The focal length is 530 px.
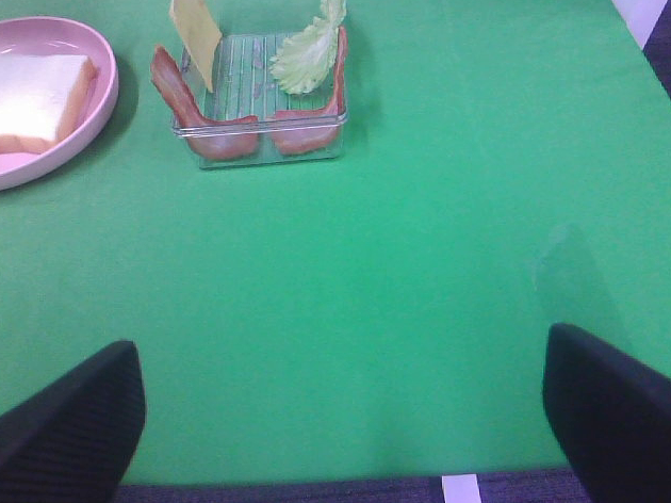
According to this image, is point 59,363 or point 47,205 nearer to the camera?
point 59,363

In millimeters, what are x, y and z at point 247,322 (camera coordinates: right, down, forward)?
(-59, 48, 361)

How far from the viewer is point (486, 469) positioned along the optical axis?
30.4cm

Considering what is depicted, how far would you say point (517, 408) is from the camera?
1.053ft

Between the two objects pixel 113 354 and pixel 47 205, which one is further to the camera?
pixel 47 205

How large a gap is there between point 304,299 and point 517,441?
15.6cm

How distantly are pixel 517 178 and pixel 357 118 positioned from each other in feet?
0.47

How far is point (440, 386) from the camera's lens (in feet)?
1.08

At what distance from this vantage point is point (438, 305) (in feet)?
1.18

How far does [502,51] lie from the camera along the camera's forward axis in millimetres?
492

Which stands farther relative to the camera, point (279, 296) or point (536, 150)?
point (536, 150)

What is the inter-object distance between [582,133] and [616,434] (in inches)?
15.38

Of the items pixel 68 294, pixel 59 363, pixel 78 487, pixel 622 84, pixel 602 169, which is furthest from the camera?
pixel 622 84

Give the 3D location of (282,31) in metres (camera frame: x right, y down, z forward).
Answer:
(-0.053, -0.220, 0.526)

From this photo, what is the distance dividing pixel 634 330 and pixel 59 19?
550 millimetres

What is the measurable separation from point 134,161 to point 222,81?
11.3 centimetres

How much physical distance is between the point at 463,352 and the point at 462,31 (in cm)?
32.8

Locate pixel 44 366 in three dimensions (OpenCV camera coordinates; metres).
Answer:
(-0.189, 0.074, 0.352)

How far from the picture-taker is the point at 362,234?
392 mm

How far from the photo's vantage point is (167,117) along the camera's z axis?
0.47 m

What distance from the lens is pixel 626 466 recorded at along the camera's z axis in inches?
3.67

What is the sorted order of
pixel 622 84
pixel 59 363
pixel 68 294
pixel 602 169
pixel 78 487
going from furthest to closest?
1. pixel 622 84
2. pixel 602 169
3. pixel 68 294
4. pixel 59 363
5. pixel 78 487

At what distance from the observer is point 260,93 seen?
1.571ft
